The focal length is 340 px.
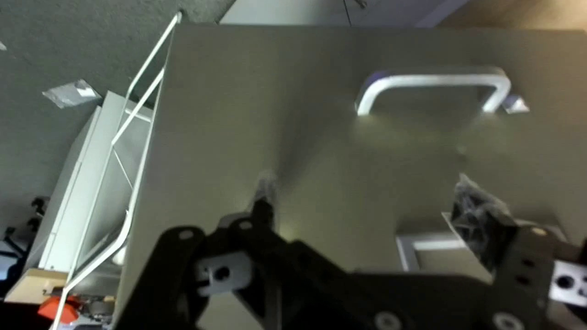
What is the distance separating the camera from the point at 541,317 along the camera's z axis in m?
0.07

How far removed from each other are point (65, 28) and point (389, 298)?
1709mm

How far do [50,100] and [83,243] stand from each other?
764mm

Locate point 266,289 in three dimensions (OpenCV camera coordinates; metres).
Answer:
(-0.009, 0.036, 0.098)

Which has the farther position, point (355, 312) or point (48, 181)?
point (48, 181)

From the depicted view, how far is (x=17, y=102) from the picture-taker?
1640 millimetres

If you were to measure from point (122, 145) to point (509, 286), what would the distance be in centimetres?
173.6

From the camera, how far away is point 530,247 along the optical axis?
4.07 inches

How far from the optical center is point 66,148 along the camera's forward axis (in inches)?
75.78

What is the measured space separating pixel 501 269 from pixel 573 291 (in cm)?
4.7

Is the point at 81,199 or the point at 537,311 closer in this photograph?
the point at 537,311

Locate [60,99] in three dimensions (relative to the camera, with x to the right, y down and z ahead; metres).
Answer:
(-1.151, -0.322, 1.644)

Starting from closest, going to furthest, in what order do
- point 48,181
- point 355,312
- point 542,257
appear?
point 355,312 → point 542,257 → point 48,181

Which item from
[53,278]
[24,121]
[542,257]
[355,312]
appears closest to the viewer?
[355,312]

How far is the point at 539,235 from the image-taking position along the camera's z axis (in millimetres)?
114

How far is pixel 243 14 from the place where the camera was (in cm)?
114.7

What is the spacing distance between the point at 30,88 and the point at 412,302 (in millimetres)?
2012

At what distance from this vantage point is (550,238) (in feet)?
0.37

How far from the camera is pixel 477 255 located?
140mm

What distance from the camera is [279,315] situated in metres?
0.10

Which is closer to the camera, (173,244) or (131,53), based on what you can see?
(173,244)

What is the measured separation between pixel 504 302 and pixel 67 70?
6.106 ft

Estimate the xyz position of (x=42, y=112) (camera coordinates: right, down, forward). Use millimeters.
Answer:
(-1283, -266, 1702)
